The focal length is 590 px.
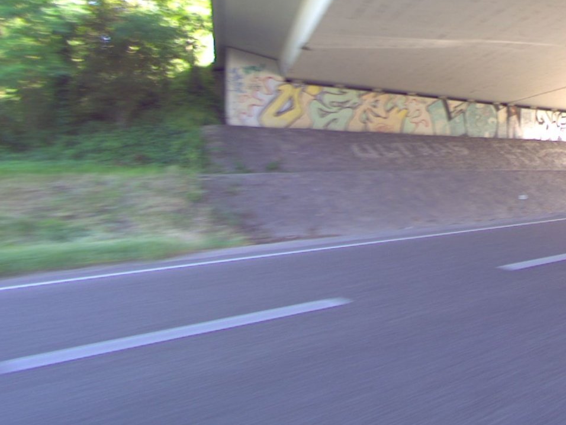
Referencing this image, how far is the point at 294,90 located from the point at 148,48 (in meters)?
7.11

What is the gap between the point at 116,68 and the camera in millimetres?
19381

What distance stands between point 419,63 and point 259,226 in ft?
35.7

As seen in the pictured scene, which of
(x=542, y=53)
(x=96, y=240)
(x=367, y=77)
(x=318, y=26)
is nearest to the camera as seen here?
(x=96, y=240)

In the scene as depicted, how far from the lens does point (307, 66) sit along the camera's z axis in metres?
22.0

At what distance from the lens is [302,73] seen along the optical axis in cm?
2361

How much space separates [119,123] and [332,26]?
7.92 metres

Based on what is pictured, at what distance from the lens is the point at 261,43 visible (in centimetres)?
2167

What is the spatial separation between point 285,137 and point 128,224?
10274 millimetres

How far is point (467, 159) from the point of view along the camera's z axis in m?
25.3

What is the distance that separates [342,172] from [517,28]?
21.6 ft

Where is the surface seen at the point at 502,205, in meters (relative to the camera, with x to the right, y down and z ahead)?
(7.10, -0.17, 18.31)

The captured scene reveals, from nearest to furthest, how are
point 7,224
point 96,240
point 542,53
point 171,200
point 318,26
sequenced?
point 96,240
point 7,224
point 171,200
point 318,26
point 542,53

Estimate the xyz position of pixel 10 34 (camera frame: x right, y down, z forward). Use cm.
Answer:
(-674, -436, 1575)

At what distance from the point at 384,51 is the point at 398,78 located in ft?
18.1

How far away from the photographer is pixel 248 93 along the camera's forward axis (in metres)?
22.9

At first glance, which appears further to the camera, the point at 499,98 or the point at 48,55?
the point at 499,98

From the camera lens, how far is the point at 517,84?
2597cm

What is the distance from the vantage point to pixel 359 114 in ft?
84.5

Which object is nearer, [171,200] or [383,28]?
[171,200]

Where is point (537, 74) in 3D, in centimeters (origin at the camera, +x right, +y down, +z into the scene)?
(1077, -559, 2329)

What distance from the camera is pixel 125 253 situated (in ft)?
30.9

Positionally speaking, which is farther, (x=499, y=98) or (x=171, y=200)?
(x=499, y=98)
